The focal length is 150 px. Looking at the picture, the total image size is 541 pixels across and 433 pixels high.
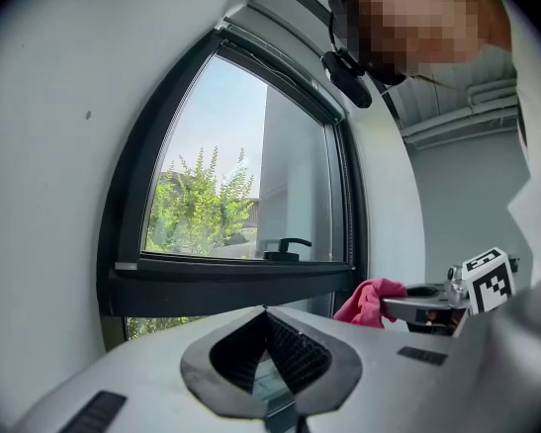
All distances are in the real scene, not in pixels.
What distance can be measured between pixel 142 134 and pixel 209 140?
8.38 inches

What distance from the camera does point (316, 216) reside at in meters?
0.659

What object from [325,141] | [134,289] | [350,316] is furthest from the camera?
[325,141]

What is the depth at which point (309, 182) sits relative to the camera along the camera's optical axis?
65.4 centimetres

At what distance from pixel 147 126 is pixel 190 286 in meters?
0.278

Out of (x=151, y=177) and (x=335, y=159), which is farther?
(x=335, y=159)

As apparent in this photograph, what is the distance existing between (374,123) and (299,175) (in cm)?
51.0

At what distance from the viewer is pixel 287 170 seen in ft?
1.870

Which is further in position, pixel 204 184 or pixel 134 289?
pixel 204 184

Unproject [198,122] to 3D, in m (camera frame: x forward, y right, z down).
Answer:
(0.356, -0.195, -0.267)

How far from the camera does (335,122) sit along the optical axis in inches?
28.52

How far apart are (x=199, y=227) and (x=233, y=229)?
0.308 feet

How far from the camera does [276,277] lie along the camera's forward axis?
0.310 metres

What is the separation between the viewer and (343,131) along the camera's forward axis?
28.16 inches

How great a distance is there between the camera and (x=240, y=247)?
0.395 metres

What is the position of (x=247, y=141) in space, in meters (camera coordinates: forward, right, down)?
(0.463, -0.072, -0.246)

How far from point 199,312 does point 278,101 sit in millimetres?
821

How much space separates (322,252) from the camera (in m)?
0.634

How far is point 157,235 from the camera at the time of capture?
25.8 cm

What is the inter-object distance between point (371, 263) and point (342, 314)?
1.480 feet

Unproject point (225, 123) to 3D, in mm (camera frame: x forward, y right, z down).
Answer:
(414, -136, -292)

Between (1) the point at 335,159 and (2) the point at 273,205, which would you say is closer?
(2) the point at 273,205

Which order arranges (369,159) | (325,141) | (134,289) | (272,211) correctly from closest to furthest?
(134,289), (272,211), (369,159), (325,141)
